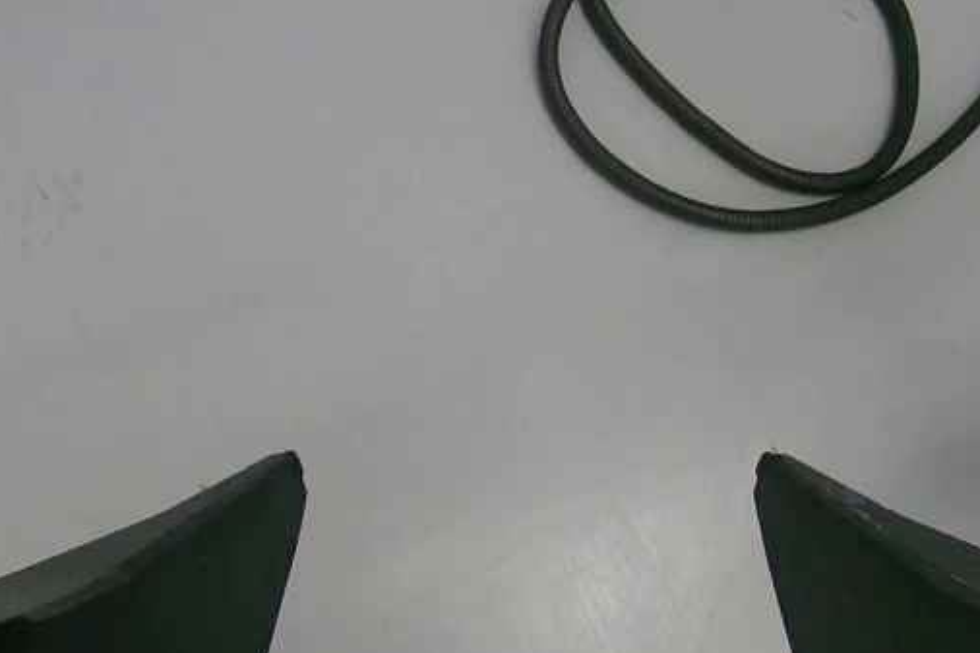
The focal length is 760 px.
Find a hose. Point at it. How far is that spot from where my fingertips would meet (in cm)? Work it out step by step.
Where the fingertips would meet: pixel (529, 470), depth ≈ 14.9 cm
Hose: pixel (857, 186), depth ≈ 48.2 cm
Ahead = object depth - fingertip depth = 48.2 - 14.9 = 33.3 cm
Right of the fingertips ≈ 20.5 cm
Down from the fingertips ≈ -14.2 cm
Distance = sqrt(ahead^2 + right^2 + down^2) = sqrt(33.3^2 + 20.5^2 + (-14.2)^2) = 41.6 cm
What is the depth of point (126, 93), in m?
0.46
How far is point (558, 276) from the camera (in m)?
0.45
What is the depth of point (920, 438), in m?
0.44
